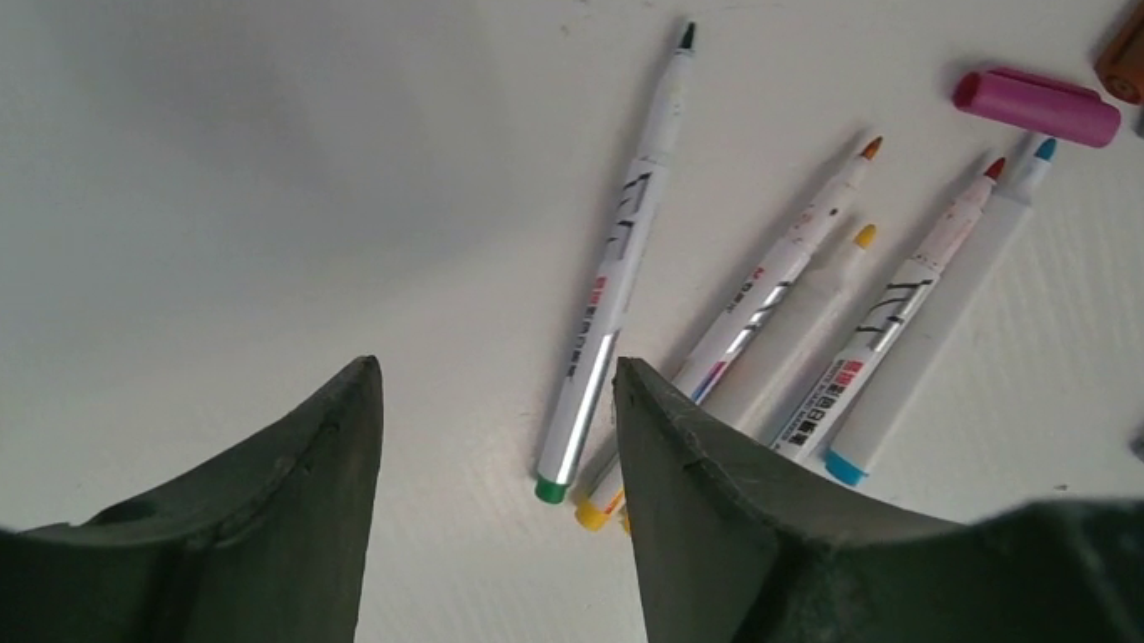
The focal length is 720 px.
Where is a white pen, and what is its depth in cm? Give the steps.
Pixel: (585, 375)
Endpoints: (546, 502), (693, 23)
Size in the image = √((693 − 546)² + (502 − 23)²) = 501 px
Real size ≈ 13.8 cm
Distance from the camera = focal length × real size ÷ size in the image = 720 × 13.8 ÷ 501 = 19.8 cm
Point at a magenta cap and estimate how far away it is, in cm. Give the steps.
Pixel: (1014, 97)
Endpoints: (960, 82), (1120, 126)
Size in the image = √((1120 − 960)² + (126 − 82)²) = 166 px
Real size ≈ 4.4 cm
Distance from the camera = focal length × real size ÷ size in the image = 720 × 4.4 ÷ 166 = 19.1 cm
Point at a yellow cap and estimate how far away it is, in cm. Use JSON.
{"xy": [590, 516], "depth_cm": 21.2}
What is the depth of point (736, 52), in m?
0.186
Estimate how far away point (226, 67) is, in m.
0.178
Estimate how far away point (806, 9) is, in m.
0.185
